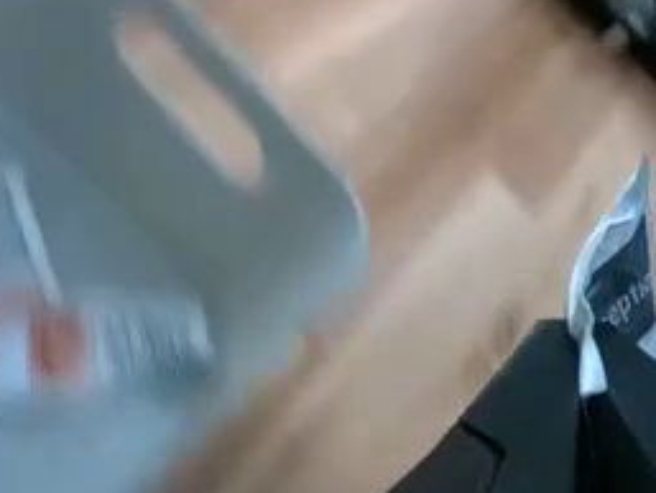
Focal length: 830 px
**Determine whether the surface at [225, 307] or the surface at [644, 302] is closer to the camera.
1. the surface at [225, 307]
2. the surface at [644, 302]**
2

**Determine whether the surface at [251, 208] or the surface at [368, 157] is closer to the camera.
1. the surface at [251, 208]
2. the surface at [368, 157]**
1

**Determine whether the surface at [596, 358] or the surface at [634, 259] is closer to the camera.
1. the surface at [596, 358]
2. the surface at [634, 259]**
1

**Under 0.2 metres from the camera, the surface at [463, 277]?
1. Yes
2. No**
2

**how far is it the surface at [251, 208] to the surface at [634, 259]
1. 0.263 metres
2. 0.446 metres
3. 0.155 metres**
3

